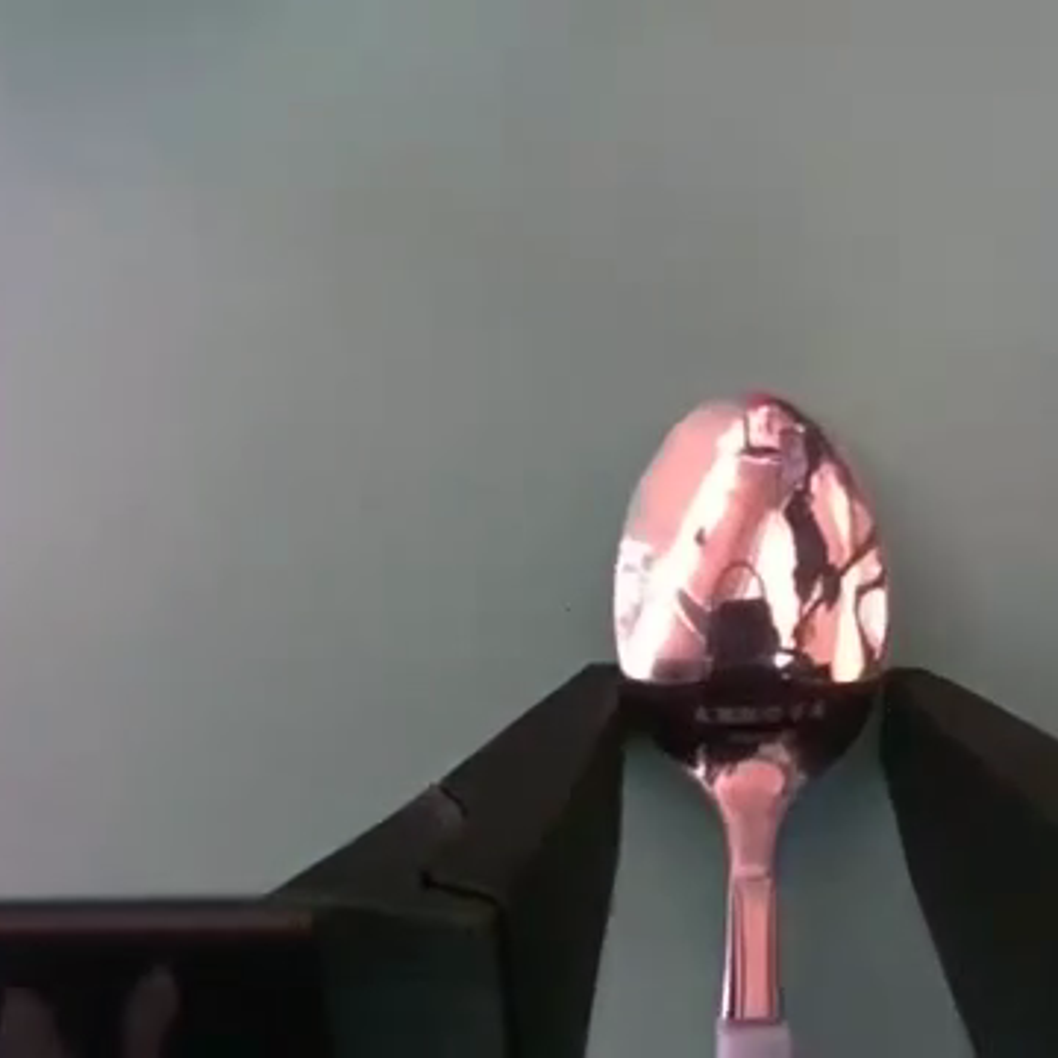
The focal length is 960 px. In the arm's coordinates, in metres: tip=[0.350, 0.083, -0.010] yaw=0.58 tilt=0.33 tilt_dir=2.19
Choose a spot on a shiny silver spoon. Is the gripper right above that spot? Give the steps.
Shiny silver spoon: at (750, 589)
Where the gripper would land: (760, 703)
Gap right in the image: about -0.002 m
Gap up in the image: about 0.015 m
Image right, in the arm's axes = (cos(yaw), sin(yaw)) = (cos(0.58), sin(0.58)) = (0.836, 0.548)
Image up, in the arm's axes = (-sin(yaw), cos(yaw)) = (-0.548, 0.836)
Move = gap right * image right + gap up * image up = -0.002 * (0.836, 0.548) + 0.015 * (-0.548, 0.836) = (-0.010, 0.011) m
New position = tip + move = (0.350, 0.083) + (-0.010, 0.011) = (0.340, 0.094) m
Length of the move = sqrt((-0.010)^2 + 0.011^2) = 0.015 m
Lined up (within 0.02 m)? 0.015 < 0.02, so yes
